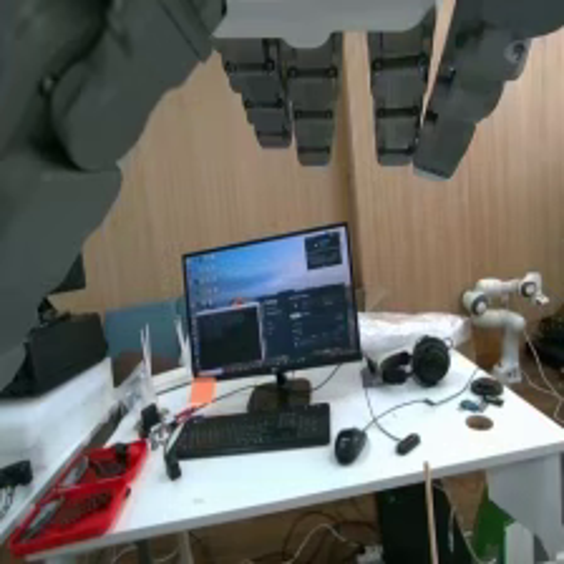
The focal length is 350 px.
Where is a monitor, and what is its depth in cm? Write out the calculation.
Location: (283, 303)
Opposite edges: (191, 327), (353, 309)
Size in the image = sqrt((353 - 191)^2 + (327 - 309)^2) = 163 px
True size ≈ 52.4 cm
Distance from the camera = focal length * true size / size in the image = 350 * 52.4 / 163 = 112.5 cm
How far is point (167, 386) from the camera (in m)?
1.379
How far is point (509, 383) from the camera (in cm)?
248.4
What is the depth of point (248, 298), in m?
1.105
